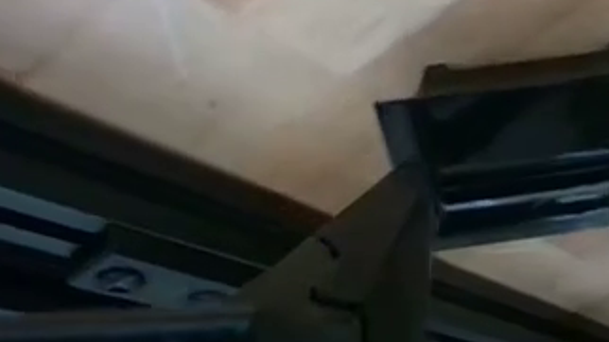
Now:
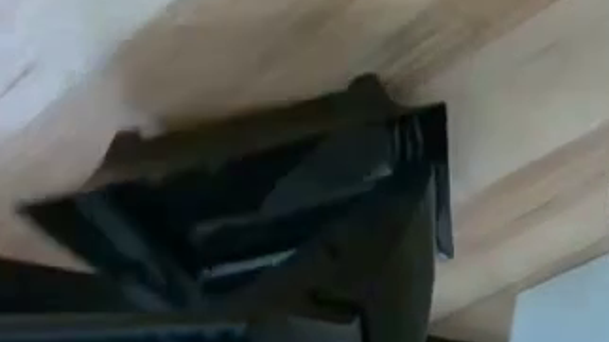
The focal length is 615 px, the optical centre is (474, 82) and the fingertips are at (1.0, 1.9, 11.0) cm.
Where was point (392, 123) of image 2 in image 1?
out of view
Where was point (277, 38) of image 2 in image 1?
[564, 2]
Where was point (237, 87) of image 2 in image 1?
[522, 43]
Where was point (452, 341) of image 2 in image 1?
[606, 326]
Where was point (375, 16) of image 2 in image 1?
out of view
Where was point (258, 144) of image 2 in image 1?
[538, 82]
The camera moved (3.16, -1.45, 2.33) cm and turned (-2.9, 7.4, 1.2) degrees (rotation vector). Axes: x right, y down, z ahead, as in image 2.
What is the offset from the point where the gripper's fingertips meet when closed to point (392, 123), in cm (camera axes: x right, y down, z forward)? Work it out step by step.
Match in image 1: out of view, so can't triangulate
Estimated depth ≈ 10.7 cm
Right of the camera = (x − centre x) × depth / focal length = (392 − 474) × 10.7 / 615 = -1.4 cm
Down from the camera = (y − centre y) × depth / focal length = (123 − 82) × 10.7 / 615 = 0.7 cm
Offset = (right, down, depth) − fingertips = (-1.4, 0.7, 10.7) − (1.0, 1.9, 11.0) = (-2.4, -1.2, -0.3) cm
Between the fingers? maybe
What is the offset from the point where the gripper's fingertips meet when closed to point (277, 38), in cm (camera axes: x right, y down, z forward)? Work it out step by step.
Match in image 1: (564, 2)
Lens distortion: small
With the camera's turn undone = (564, 2) rotated by (2.9, -7.4, -1.2) degrees = (482, -30)
Disparity in x = 482 − 277 = 205 px
Pixels from centre = 482 − 474 = 8 px
Depth = (focal length × move right − pixels from centre × move ahead) / disparity = (615 × 3.16 − 8 × 2.33) / 205 = (1943.4 − 18.64) / 205 = 1924.76 / 205 = 9.4 cm
Right of the camera = (x − centre x) × depth / focal length = (277 − 474) × 9.4 / 615 = -3.0 cm
Down from the camera = (y − centre y) × depth / focal length = (38 − 82) × 9.4 / 615 = -0.7 cm
Offset = (right, down, depth) − fingertips = (-3.0, -0.7, 9.4) − (1.0, 1.9, 11.0) = (-4.0, -2.6, -1.6) cm
Between the fingers? no
